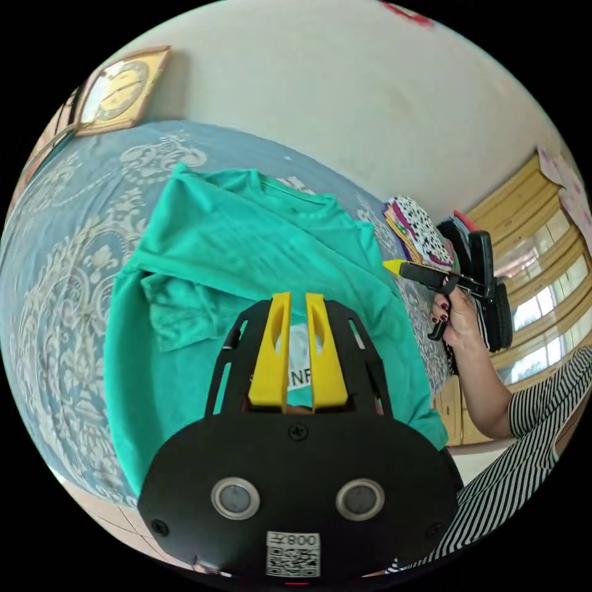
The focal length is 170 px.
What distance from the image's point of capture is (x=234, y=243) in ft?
1.232

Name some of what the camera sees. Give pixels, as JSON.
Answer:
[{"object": "bed", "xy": [55, 259]}]

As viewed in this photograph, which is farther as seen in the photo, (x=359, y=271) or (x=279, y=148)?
(x=279, y=148)

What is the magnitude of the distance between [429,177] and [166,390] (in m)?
2.025

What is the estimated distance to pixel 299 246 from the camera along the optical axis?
463 millimetres

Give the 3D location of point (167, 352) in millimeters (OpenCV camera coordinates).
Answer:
(-219, 84, 233)

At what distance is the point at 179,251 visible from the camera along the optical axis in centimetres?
30.0

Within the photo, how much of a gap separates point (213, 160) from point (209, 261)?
0.490 metres

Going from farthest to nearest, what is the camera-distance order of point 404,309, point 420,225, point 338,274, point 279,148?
point 420,225, point 279,148, point 404,309, point 338,274

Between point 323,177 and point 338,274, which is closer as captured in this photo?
point 338,274

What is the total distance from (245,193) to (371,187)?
1197 mm

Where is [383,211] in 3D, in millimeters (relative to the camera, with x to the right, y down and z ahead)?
(639, -685, 1118)

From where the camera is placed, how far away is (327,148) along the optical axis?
2.811 ft

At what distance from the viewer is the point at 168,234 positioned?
298 mm

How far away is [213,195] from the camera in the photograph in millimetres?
382

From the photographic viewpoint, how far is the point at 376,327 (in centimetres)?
50.9

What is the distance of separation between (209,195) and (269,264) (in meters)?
0.266

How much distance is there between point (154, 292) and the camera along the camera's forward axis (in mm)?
245
